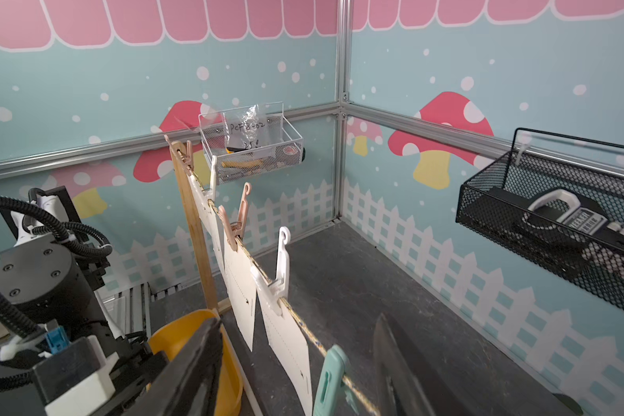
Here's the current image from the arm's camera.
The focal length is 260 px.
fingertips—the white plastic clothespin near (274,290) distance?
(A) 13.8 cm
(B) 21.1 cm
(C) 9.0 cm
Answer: (A) 13.8 cm
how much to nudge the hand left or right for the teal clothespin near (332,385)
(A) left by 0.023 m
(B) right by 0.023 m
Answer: (B) right by 0.023 m
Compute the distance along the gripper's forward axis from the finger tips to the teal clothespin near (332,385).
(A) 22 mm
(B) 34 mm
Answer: (B) 34 mm
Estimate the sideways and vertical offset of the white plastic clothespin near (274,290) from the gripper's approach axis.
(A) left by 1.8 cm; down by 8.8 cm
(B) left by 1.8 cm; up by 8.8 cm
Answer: (A) left by 1.8 cm; down by 8.8 cm
